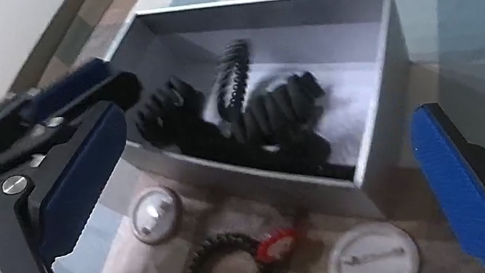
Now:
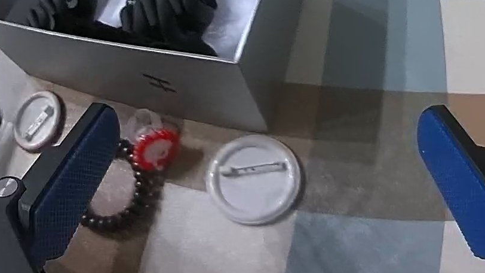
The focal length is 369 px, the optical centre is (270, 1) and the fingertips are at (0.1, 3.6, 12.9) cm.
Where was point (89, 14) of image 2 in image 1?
[197, 112]
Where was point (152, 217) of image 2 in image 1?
out of view
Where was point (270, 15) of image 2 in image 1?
[385, 118]
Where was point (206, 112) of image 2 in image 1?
[324, 207]
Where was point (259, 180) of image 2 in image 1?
[379, 266]
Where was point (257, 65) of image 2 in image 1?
[376, 165]
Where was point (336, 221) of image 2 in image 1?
out of view
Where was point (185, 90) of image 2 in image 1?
[305, 195]
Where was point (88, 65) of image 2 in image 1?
[206, 174]
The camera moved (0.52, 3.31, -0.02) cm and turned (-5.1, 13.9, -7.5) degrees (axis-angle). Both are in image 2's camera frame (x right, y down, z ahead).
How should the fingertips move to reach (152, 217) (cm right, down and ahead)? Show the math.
In image 1: out of view, so can't triangulate
Estimated depth ~ 14.4 cm
Right of the camera ~ -5.5 cm
Down from the camera ~ 10.0 cm
From the fingertips = (right, down, depth) - fingertips = (-5.5, 10.0, 14.4) - (0.1, 3.6, 12.9) = (-5.6, 6.4, 1.5) cm
Between the fingers? no
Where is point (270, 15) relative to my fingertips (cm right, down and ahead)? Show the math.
In image 1: (385, 118)
Lens distortion: too large to triangulate
Estimated depth ~ 15.0 cm
Right of the camera = (x - centre x) * depth / focal length = (270 - 270) * 15.0 / 369 = 0.0 cm
Down from the camera = (y - centre y) * depth / focal length = (15 - 1) * 15.0 / 369 = 0.6 cm
From the fingertips = (right, down, depth) - fingertips = (0.0, 0.6, 15.0) - (0.1, 3.6, 12.9) = (-0.1, -3.0, 2.1) cm
Between the fingers? no
